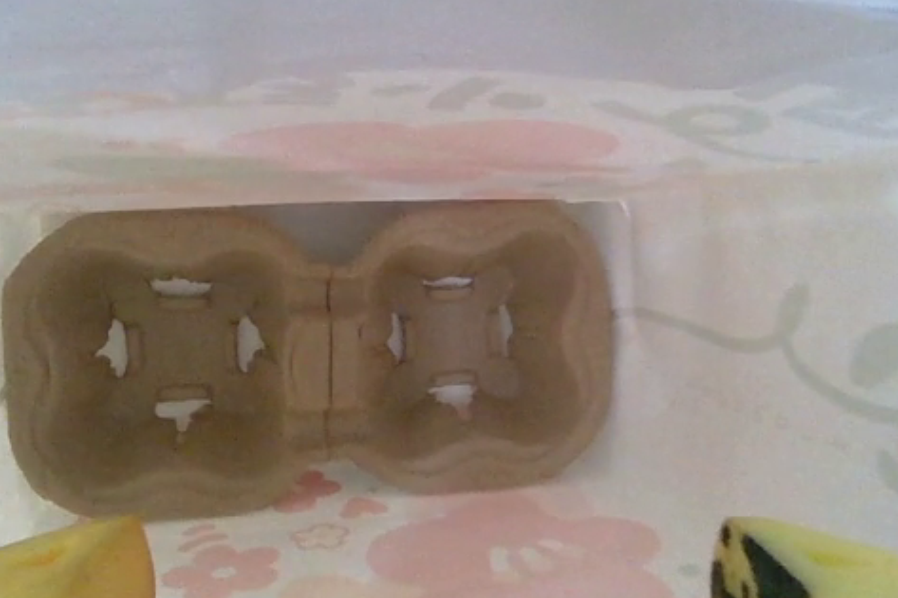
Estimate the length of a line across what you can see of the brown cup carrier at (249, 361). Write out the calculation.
Actual size: about 21.5 cm
Edges: (7, 368), (610, 353)
Size in pixels = sqrt((610 - 7)^2 + (368 - 353)^2) = 603 px
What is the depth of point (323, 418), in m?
0.277
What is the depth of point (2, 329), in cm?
23.6
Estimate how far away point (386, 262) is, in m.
0.270
